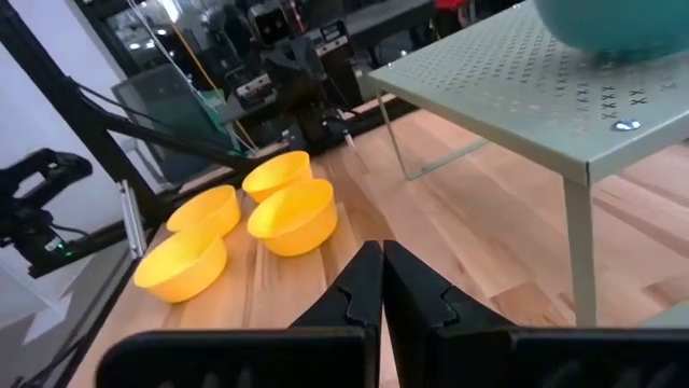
The distance from the camera to pixel (115, 69) is 3.1 m.
The distance from the camera to pixel (160, 99) is 2.4 m.
The distance from the camera to pixel (19, 360) is 2.0 m.
The distance from the camera to pixel (116, 308) is 0.5 m.
The distance from the camera to pixel (193, 105) is 2.4 m.
The distance from the camera to pixel (213, 178) is 0.8 m.
From pixel (213, 178) to pixel (438, 170) it is 0.5 m.
